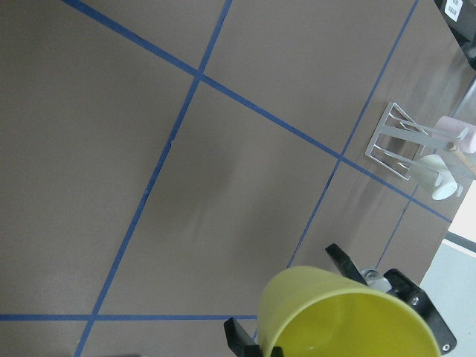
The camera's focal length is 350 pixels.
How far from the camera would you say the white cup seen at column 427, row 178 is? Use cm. approximately 75.8cm
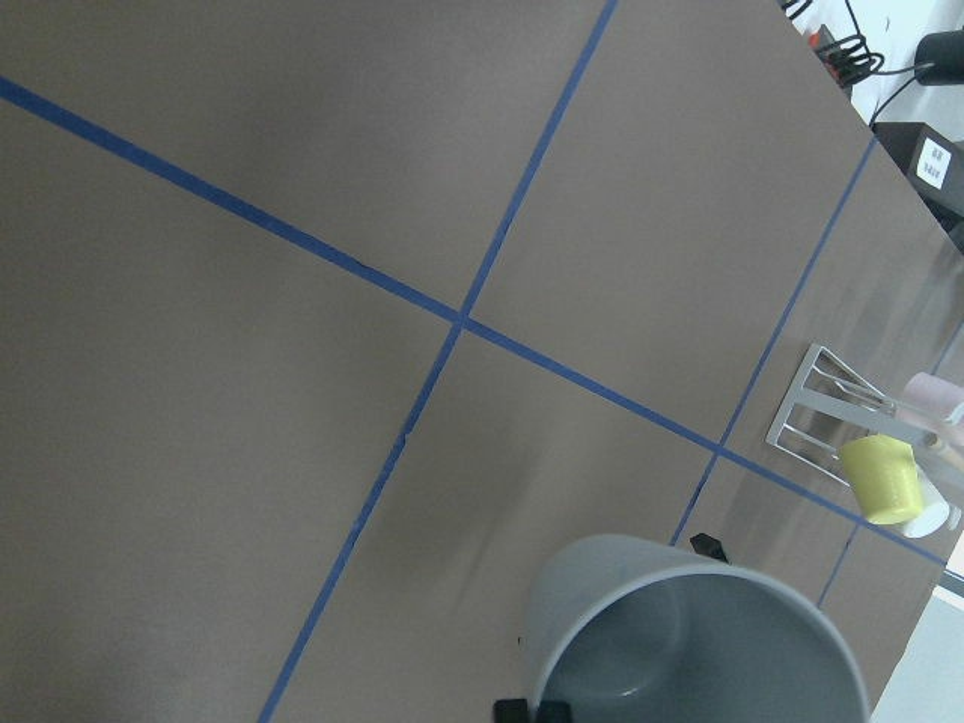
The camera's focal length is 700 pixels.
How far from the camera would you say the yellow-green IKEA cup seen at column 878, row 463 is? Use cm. approximately 75.2cm
